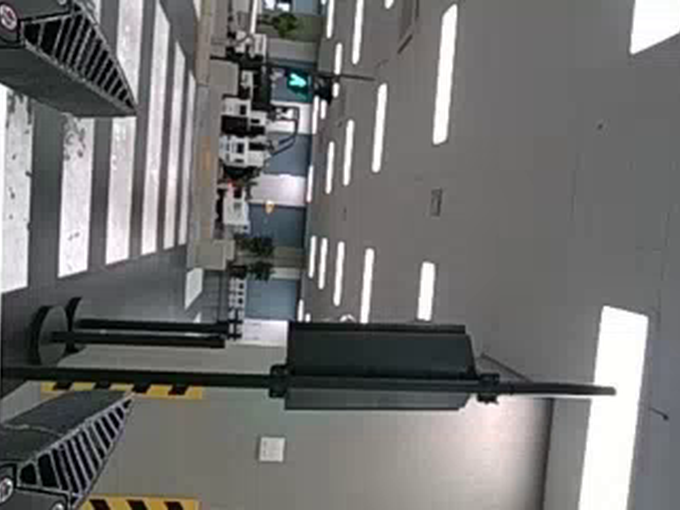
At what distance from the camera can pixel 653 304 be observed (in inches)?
75.25

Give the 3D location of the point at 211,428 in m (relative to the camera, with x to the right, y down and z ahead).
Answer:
(-0.606, 0.815, 2.120)

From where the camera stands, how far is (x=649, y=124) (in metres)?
1.982

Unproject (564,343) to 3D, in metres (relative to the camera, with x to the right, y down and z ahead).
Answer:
(1.126, 0.446, 2.410)

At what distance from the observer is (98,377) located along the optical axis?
1.453 metres

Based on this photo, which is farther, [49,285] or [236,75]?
[236,75]

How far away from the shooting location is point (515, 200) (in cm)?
291.4

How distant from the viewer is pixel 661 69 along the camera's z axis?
193.9 cm

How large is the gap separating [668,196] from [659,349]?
0.594 metres

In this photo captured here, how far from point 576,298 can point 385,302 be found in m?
2.971

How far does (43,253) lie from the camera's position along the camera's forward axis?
6.209ft

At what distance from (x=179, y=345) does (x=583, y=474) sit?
1967 millimetres

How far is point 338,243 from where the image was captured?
7.171 meters

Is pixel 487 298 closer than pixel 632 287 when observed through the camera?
No

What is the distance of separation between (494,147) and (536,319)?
1224 mm

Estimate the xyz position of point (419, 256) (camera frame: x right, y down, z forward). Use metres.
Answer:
(0.740, 0.009, 4.416)

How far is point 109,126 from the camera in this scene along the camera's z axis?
2.538 m

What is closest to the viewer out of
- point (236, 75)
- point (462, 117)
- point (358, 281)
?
point (462, 117)

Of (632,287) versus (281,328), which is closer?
(632,287)

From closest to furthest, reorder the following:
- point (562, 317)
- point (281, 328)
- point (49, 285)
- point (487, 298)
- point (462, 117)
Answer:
point (49, 285) < point (562, 317) < point (487, 298) < point (462, 117) < point (281, 328)

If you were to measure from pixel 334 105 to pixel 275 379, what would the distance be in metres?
6.897

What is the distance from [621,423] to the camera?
2007 millimetres

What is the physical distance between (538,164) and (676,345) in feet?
4.127
